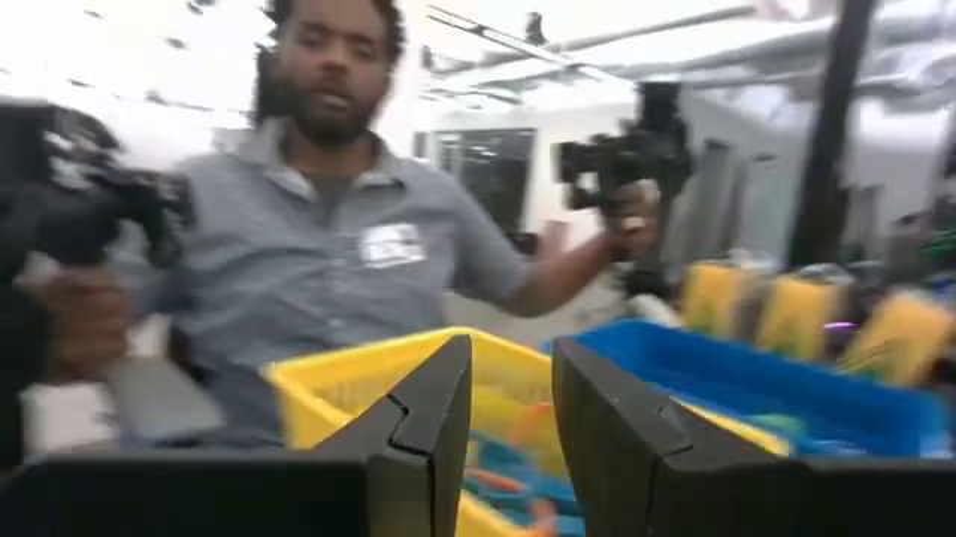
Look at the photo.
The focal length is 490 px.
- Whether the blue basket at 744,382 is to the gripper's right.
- Yep
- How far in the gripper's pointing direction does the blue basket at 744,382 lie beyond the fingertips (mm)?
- Roughly 142mm ahead of the tips.
